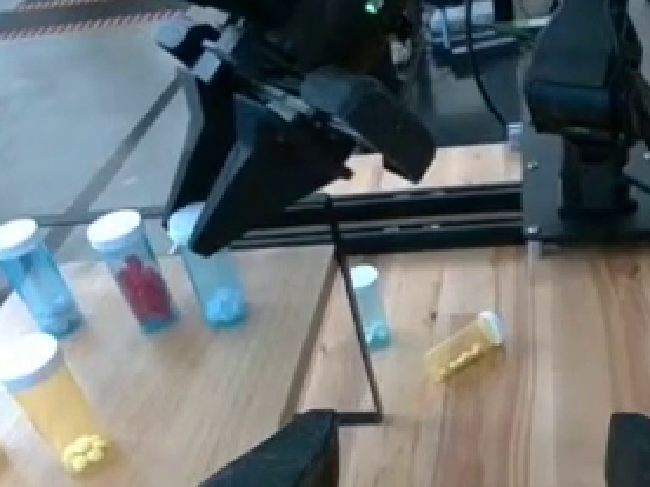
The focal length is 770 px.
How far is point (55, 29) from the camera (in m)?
4.30
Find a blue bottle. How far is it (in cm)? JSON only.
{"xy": [17, 250], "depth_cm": 37.8}
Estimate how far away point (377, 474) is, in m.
0.49
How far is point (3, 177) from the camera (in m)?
2.91
